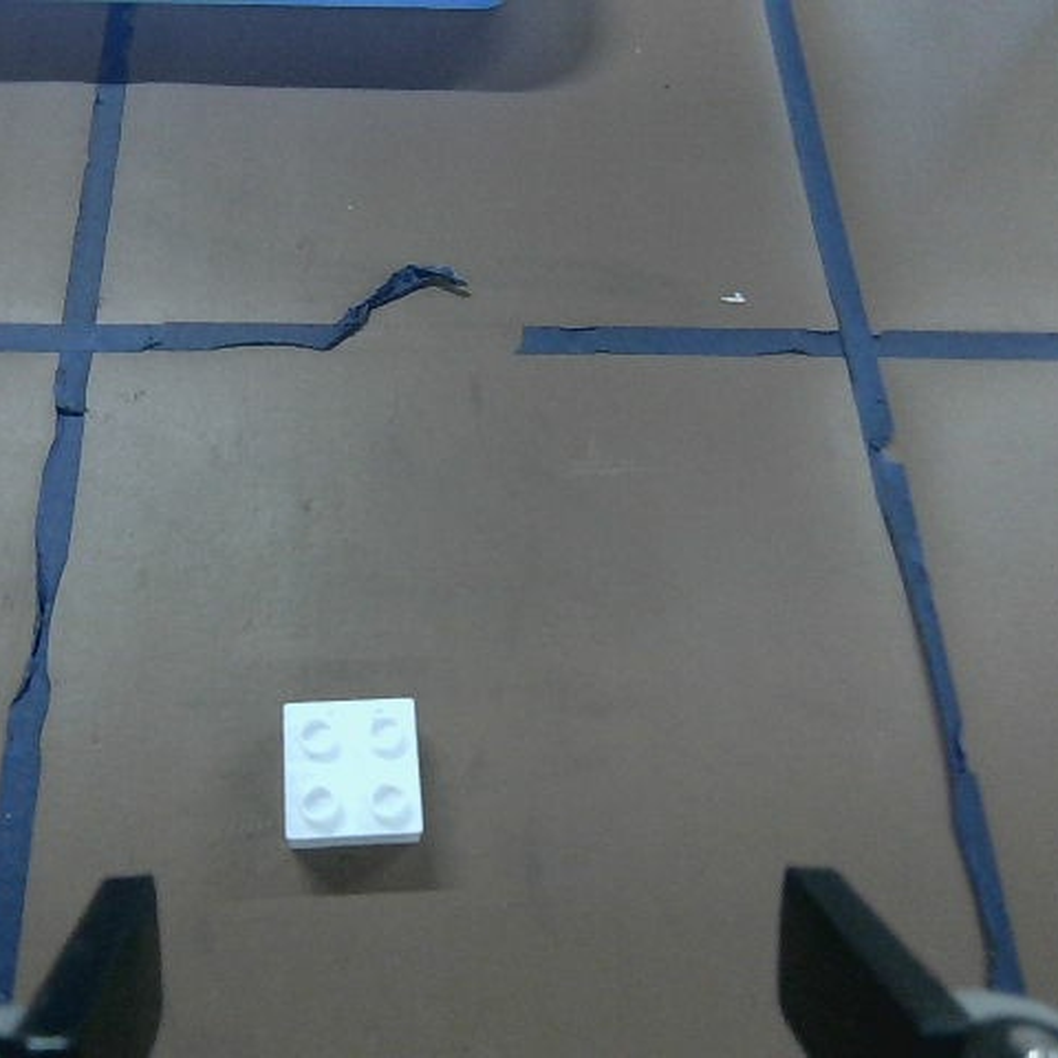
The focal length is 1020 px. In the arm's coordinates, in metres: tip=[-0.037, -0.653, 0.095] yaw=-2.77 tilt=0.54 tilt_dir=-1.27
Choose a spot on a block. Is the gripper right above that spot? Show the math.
Block: at (351, 750)
Where the gripper would land: (425, 944)
Offset right in the image ~ -0.018 m
Offset up in the image ~ 0.041 m
Image right, in the arm's axes = (cos(yaw), sin(yaw)) = (cos(-2.77), sin(-2.77)) = (-0.932, -0.363)
Image up, in the arm's axes = (-sin(yaw), cos(yaw)) = (0.363, -0.932)
Move = offset right * image right + offset up * image up = -0.018 * (-0.932, -0.363) + 0.041 * (0.363, -0.932) = (0.032, -0.032) m
Goal = tip + move = (-0.037, -0.653) + (0.032, -0.032) = (-0.005, -0.685) m
Distance to move = sqrt(0.032**2 + (-0.032)**2) = 0.045 m
Lined up (within 0.02 m)? 0.045 >= 0.02, so no
